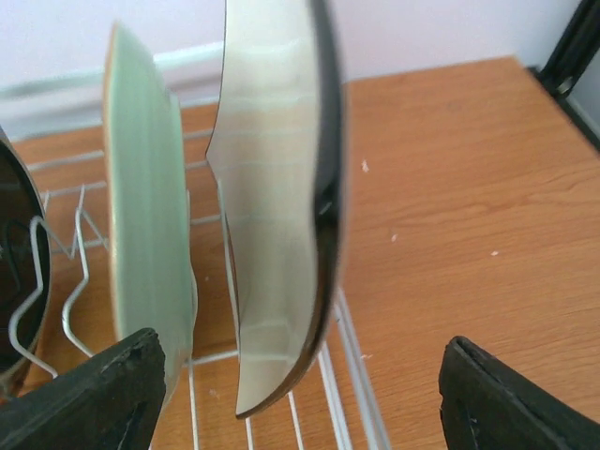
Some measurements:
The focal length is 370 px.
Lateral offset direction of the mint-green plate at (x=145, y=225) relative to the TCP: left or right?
Left.

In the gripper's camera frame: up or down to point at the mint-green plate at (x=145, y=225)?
Up.

